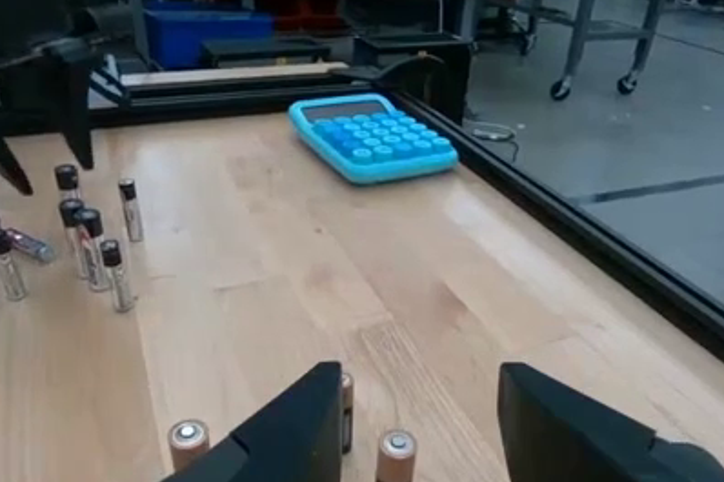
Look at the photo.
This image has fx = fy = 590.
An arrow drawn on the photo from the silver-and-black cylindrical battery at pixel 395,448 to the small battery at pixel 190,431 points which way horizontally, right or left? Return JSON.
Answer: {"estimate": "left"}
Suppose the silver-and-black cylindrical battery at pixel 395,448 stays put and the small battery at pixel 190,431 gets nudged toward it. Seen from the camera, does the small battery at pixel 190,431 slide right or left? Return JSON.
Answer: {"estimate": "right"}
